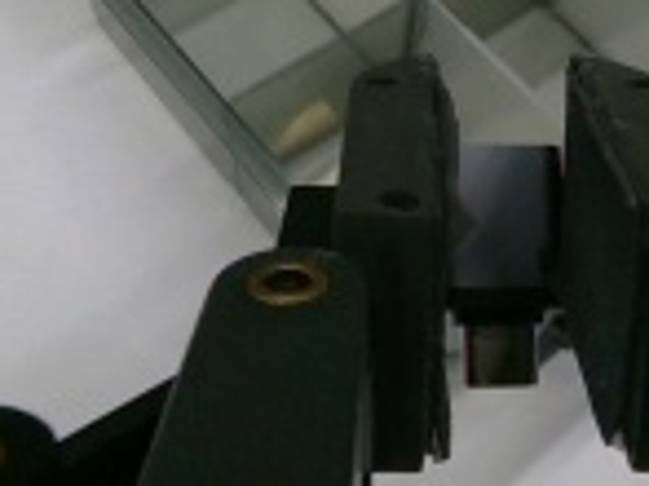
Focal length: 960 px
[request] Can you tell me which is farther away, pixel [408, 205] or pixel [615, 46]?
[reply] pixel [615, 46]
[request] I'd like the distance from the camera to pixel [377, 258].
[reply] 7.9 cm
[request] Okay, how far behind pixel [342, 404] does pixel [37, 245] sit?
[reply] 15.0 cm
[request] camera to the usb adapter located at [509, 231] longer than camera to pixel [112, 33]? Reply YES or NO.
[reply] NO
[request] How far would I have to move to get from the usb adapter located at [509, 231] to pixel [615, 46] in a straight line?
[reply] 14.9 cm
[request] Give me the direct distance from pixel [408, 205] to pixel [377, 258].
[reply] 0.5 cm
[request] How much distance separates the camera from pixel [112, 439]?
[reply] 7.2 cm
